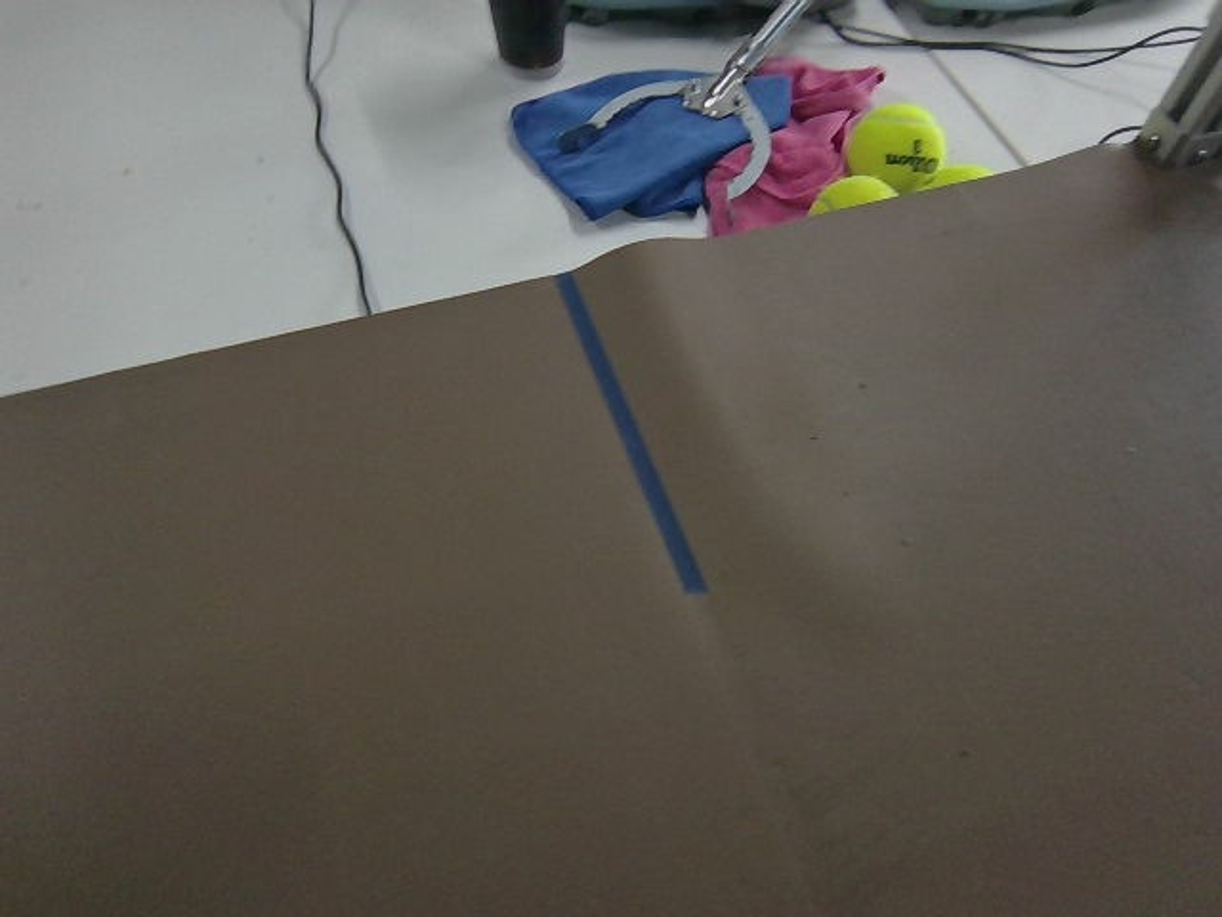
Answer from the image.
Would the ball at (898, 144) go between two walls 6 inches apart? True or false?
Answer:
True.
